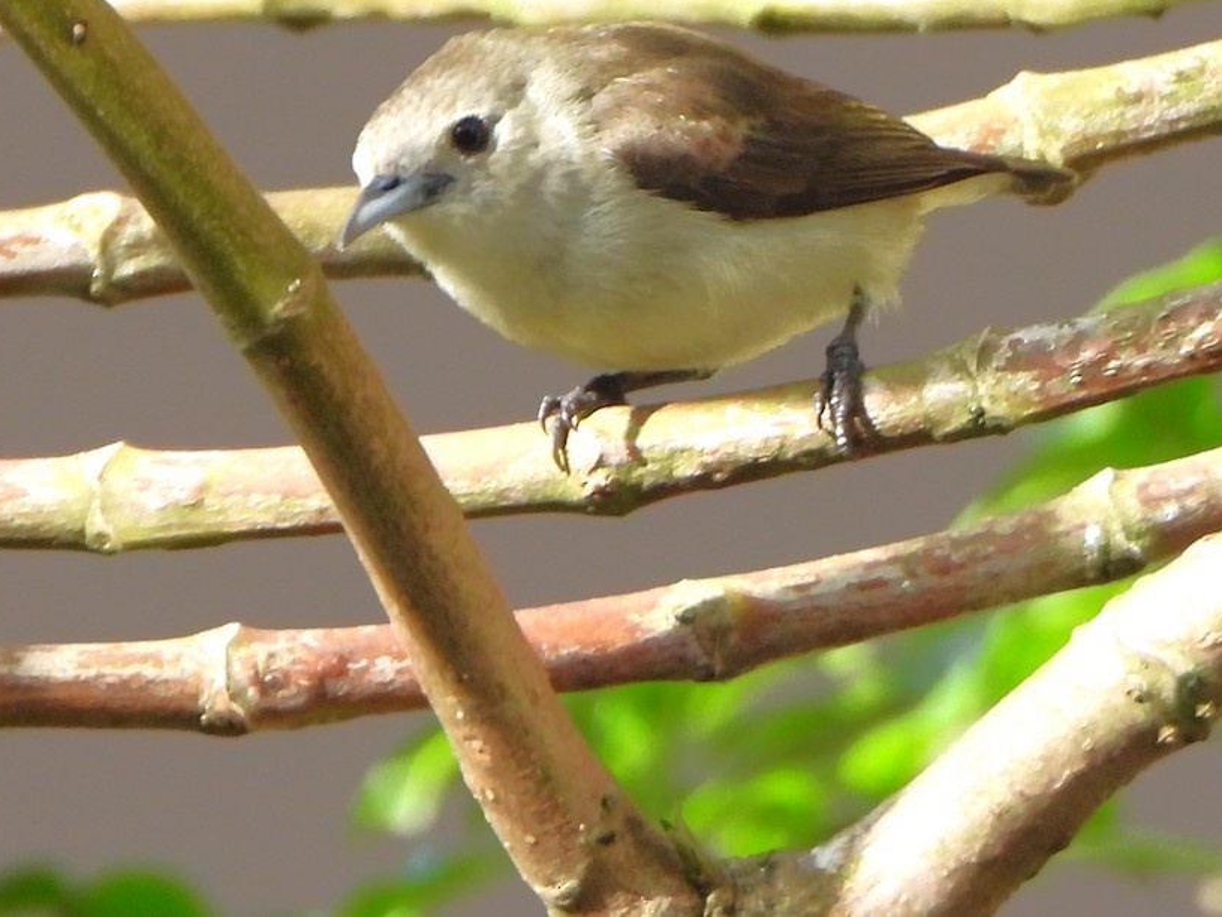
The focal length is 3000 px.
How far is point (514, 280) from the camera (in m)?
0.346
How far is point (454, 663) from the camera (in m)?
0.232
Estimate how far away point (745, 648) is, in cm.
26.5
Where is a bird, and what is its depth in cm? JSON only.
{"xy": [656, 207], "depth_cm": 34.9}
